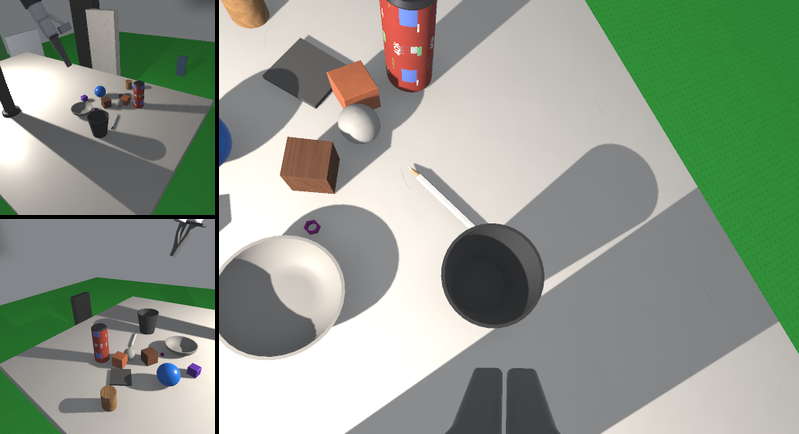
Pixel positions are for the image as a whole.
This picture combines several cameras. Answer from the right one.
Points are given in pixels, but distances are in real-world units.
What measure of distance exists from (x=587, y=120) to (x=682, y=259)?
218mm

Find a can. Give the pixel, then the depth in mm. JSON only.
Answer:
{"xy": [408, 41], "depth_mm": 381}

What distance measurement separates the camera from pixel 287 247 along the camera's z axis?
14.44 inches

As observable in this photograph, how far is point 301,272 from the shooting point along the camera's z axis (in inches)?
14.81

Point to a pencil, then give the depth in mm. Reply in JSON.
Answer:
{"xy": [443, 199], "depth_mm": 427}

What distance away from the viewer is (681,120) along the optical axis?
5.798 feet

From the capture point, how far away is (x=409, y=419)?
14.37 inches

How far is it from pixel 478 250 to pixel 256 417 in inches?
9.59

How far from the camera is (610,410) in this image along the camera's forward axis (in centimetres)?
41.1

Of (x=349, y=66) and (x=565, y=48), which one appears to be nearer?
(x=349, y=66)

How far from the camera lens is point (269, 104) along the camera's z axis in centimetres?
42.1

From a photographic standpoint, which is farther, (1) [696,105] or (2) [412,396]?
(1) [696,105]

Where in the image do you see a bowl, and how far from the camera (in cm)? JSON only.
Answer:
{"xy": [279, 298], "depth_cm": 36.5}

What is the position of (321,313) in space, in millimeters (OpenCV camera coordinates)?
(-179, 92, 367)

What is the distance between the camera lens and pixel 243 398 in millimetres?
340

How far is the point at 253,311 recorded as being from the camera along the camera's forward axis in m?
0.357

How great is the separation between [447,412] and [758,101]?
2167 millimetres

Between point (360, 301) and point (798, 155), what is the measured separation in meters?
2.196

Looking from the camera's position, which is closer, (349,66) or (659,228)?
(349,66)

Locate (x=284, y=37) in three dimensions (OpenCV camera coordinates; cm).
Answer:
(-26.1, -20.9, 44.7)

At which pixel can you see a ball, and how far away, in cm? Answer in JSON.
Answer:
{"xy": [359, 124], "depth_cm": 39.6}

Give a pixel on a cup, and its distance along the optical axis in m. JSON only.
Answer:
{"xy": [492, 276], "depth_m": 0.419}

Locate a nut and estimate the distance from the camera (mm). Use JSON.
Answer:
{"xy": [309, 223], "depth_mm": 391}
